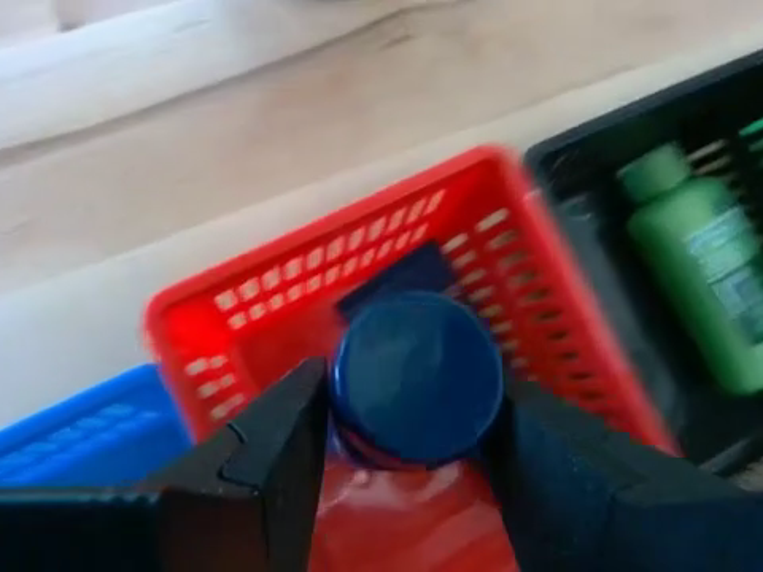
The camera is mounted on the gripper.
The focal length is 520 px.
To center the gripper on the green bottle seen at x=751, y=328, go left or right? right
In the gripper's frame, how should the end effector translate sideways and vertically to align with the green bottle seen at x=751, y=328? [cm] right by 14.2, down by 2.5
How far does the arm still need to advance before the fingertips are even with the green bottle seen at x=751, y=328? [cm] 8.3
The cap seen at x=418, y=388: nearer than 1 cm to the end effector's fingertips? No
